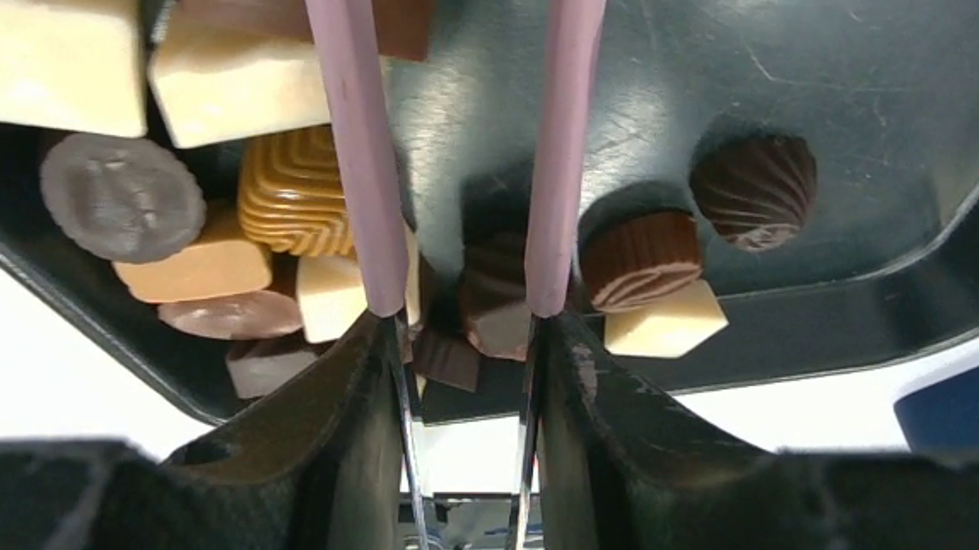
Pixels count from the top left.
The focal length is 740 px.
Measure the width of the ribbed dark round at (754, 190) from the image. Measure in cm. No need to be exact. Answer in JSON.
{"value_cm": 3}
